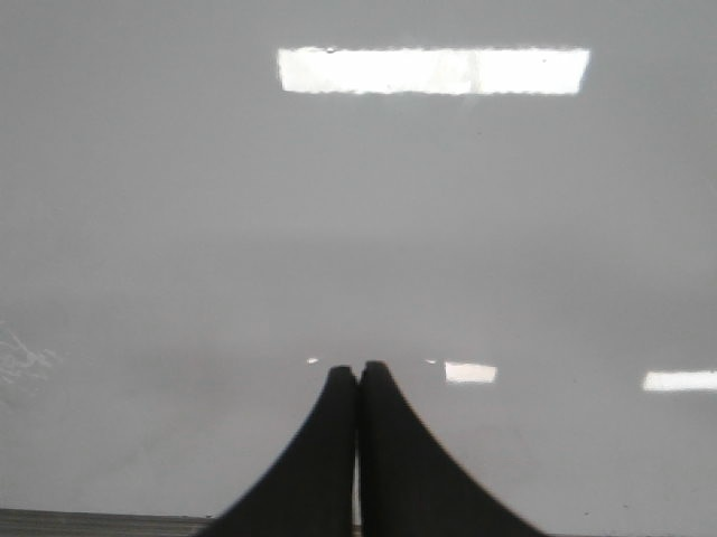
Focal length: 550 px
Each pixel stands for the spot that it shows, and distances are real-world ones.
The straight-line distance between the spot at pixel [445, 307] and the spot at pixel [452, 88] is 12.8 centimeters.
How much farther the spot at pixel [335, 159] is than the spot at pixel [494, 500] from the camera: 25.3 centimeters.
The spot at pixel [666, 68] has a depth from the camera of 32.1 centimeters.
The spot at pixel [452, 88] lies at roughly 32.3 centimeters from the camera.
